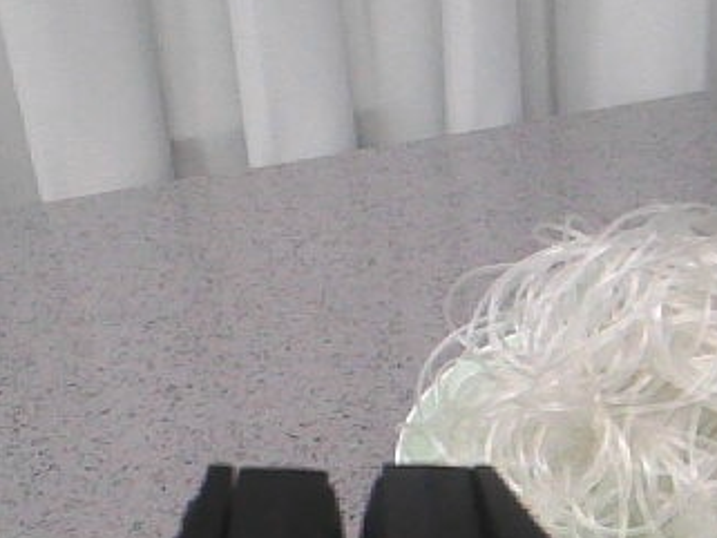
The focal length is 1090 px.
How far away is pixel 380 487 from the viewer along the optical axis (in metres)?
0.111

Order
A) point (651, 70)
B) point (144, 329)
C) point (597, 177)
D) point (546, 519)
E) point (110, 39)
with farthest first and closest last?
point (651, 70), point (110, 39), point (597, 177), point (144, 329), point (546, 519)

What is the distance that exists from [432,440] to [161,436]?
0.378 feet

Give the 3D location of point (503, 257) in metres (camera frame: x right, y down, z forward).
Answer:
(0.072, -0.005, 0.542)

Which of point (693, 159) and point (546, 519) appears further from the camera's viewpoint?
point (693, 159)

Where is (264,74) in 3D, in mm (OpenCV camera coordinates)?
(-58, -119, 674)

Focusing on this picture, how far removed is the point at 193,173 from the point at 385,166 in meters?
0.142

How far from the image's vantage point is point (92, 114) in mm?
674

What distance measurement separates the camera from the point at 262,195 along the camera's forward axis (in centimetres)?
65.3

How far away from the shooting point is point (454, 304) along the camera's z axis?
506 millimetres

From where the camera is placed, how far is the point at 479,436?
39.7cm

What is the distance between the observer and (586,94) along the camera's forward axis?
2.409 ft

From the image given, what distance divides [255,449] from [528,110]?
38.6 cm

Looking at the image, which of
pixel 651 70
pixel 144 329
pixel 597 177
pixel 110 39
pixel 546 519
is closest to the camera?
pixel 546 519

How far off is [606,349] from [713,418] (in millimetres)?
35

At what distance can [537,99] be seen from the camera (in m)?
0.733

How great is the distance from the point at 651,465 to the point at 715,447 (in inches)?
0.73

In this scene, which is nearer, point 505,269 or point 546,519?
point 546,519

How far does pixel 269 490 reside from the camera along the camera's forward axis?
10.7 cm

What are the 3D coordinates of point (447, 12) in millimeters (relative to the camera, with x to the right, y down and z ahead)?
(55, -159, 682)

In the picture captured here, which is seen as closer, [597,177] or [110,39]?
[597,177]

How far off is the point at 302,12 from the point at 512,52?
13.7 centimetres

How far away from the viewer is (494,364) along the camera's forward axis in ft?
1.180
